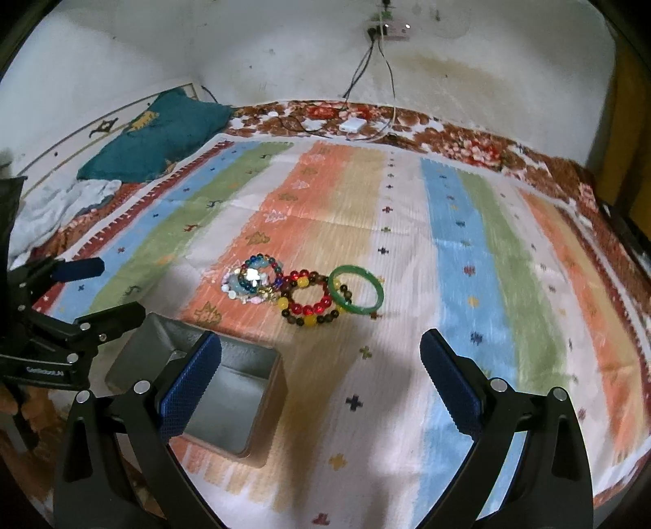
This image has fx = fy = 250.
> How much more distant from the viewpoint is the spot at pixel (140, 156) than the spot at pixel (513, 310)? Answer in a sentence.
The distance from the camera to the spot at pixel (140, 156) minus the distance to the spot at pixel (513, 310) comes out to 11.0in.
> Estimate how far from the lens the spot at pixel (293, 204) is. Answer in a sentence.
The spot at pixel (293, 204) lies at roughly 17.9in from the camera.
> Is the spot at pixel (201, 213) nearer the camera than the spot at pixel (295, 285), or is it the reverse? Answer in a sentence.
Between the spot at pixel (201, 213) and the spot at pixel (295, 285), the lens is nearest to the spot at pixel (295, 285).
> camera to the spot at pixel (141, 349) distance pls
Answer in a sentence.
The camera sees the spot at pixel (141, 349) at a depth of 7.2in.
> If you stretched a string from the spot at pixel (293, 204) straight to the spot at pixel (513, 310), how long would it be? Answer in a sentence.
The estimated distance from the spot at pixel (513, 310) to the spot at pixel (293, 204) is 16.3in.
